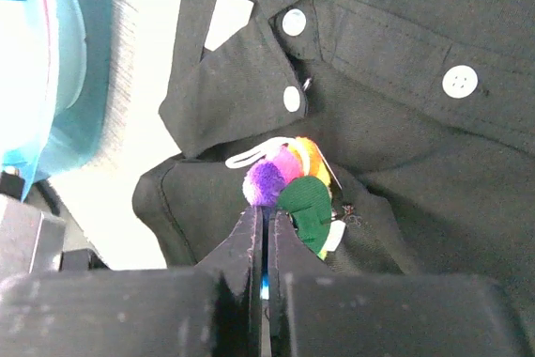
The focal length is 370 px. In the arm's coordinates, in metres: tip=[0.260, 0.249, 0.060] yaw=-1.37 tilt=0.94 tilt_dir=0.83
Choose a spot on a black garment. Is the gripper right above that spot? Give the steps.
Black garment: at (471, 172)
Going straight down, the gripper lands at: (322, 197)
Error right in the image: about 0.064 m
Error up in the image: about 0.020 m
Image right, in the arm's axes = (cos(yaw), sin(yaw)) = (cos(-1.37), sin(-1.37)) = (0.199, -0.980)
Image up, in the arm's axes = (-sin(yaw), cos(yaw)) = (0.980, 0.199)
Move = error right * image right + error up * image up = 0.064 * (0.199, -0.980) + 0.020 * (0.980, 0.199) = (0.032, -0.059) m
Target = tip + move = (0.260, 0.249) + (0.032, -0.059) = (0.292, 0.190) m
Length of the move = sqrt(0.032^2 + (-0.059)^2) = 0.067 m
Lined up (within 0.02 m)? 0.067 >= 0.02, so no
